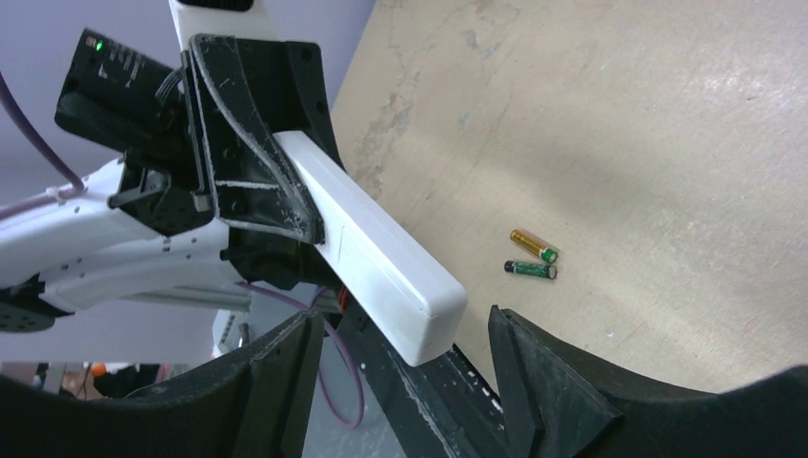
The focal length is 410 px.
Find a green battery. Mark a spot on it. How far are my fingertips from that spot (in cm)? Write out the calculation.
Where the fingertips would meet: pixel (406, 308), depth ≈ 14.8 cm
Green battery: pixel (517, 267), depth ≈ 32.6 cm
Ahead = object depth − fingertip depth = 32.6 − 14.8 = 17.8 cm
Right of the fingertips ≈ 8.6 cm
Down from the fingertips ≈ 0.0 cm
Total distance = √(ahead² + right² + down²) = √(17.8² + 8.6² + 0.0²) = 19.8 cm
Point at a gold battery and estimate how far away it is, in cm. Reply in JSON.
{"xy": [523, 238], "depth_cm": 32.8}
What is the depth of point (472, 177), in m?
0.400
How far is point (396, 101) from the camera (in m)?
0.540
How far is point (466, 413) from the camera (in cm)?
34.4
